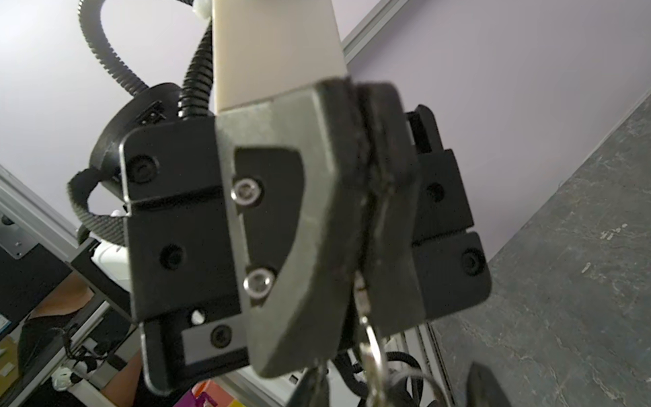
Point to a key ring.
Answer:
[372,355]

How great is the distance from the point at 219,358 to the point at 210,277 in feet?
0.069

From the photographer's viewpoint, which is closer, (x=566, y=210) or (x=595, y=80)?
(x=566, y=210)

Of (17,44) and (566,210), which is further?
(17,44)

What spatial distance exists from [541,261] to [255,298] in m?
0.597

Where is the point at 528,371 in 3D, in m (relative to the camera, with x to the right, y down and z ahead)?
(0.238, 0.180, 0.525)

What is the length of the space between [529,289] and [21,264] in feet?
2.709

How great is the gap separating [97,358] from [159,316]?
91.1 cm

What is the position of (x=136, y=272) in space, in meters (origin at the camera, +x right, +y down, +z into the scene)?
(-0.049, 0.016, 0.136)

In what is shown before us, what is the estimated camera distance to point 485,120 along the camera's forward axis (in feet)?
2.287

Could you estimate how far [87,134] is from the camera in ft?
2.423

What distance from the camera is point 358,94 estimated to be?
6.5cm

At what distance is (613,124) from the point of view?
0.692 m

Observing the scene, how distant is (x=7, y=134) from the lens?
74.3 cm

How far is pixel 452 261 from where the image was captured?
136 mm

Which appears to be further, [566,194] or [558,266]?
[566,194]

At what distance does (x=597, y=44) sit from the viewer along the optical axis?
2.161ft

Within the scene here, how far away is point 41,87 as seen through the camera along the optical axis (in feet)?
2.366
